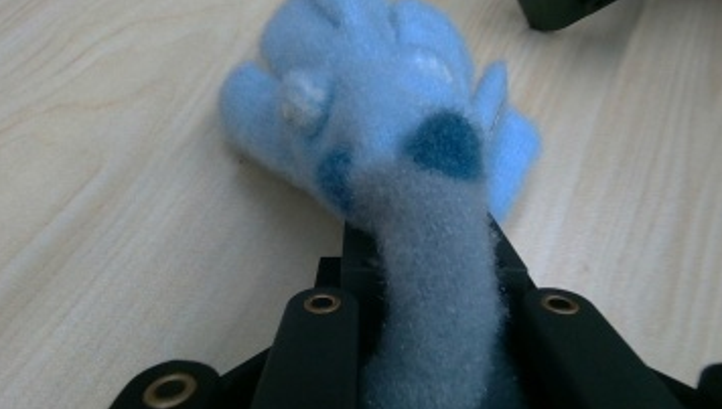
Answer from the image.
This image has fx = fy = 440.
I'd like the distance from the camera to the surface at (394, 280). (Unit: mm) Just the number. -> 75
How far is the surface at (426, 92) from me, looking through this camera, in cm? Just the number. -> 8.3
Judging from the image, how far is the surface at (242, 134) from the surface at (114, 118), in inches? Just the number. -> 1.8
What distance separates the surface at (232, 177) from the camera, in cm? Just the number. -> 12.8
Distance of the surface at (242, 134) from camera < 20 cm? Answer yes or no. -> Yes.
